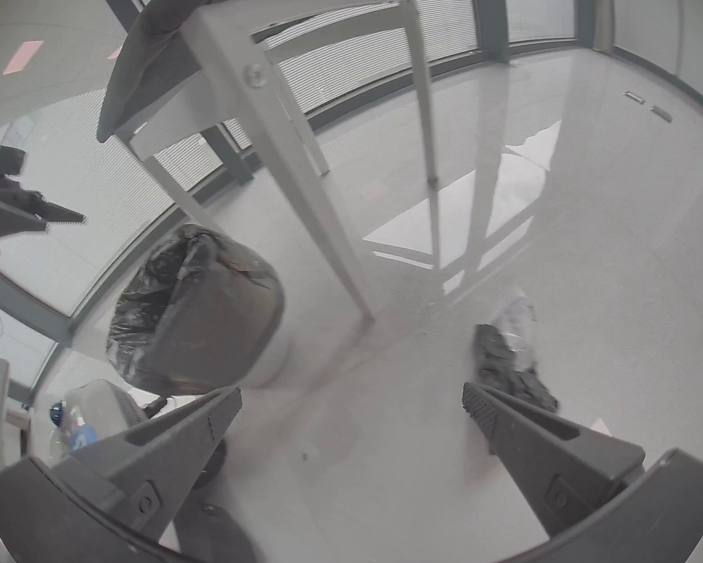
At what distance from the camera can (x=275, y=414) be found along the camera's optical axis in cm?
37.6

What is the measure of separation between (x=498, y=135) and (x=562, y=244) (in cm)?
40.5

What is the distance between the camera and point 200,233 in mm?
271

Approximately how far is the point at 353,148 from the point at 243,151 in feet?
1.613

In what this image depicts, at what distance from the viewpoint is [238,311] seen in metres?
0.256

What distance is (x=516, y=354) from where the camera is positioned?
255mm

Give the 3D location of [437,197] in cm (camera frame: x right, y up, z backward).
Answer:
(19.5, 19.0, -49.6)

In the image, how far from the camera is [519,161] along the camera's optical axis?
471 millimetres

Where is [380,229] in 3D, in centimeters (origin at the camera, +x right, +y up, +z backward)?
(6.2, 11.2, -50.1)

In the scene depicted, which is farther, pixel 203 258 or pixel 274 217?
pixel 274 217

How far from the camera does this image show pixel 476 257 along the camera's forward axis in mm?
398

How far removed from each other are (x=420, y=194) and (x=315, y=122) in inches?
24.98

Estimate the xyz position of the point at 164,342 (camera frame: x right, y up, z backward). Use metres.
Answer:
(-0.186, -0.062, -0.191)

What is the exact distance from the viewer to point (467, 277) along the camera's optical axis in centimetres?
38.6

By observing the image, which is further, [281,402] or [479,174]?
[479,174]

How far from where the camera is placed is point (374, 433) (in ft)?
1.033

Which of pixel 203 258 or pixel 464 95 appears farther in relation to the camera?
pixel 464 95

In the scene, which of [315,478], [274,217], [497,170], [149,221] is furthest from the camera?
[149,221]

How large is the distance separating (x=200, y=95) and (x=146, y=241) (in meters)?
1.114

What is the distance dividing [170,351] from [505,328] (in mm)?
391

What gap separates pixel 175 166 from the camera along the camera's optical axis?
769mm

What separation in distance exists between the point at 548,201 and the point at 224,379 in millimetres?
666

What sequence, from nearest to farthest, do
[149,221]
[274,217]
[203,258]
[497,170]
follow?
[203,258] → [497,170] → [274,217] → [149,221]
